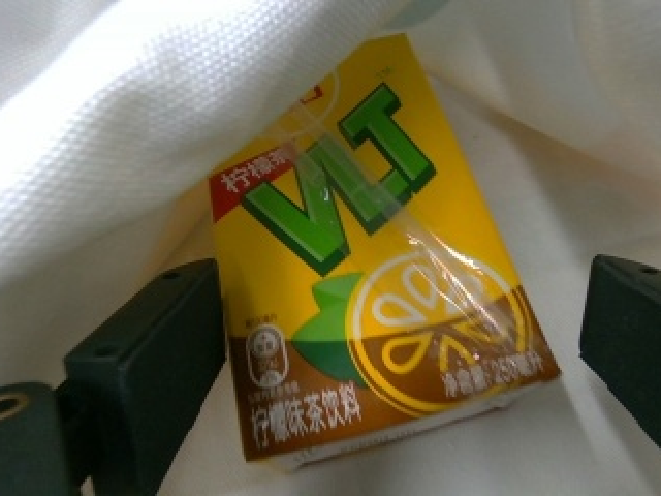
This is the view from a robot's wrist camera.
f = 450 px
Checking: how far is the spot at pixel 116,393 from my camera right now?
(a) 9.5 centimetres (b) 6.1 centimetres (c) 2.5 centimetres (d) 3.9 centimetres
b
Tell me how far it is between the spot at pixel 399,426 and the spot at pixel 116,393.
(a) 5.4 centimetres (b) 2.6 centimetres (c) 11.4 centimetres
a
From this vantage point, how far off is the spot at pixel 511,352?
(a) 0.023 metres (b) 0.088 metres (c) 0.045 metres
b
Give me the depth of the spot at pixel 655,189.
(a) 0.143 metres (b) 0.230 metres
a
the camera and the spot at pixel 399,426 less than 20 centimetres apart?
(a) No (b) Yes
b
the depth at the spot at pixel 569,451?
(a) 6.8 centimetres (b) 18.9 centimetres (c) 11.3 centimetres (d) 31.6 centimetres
c
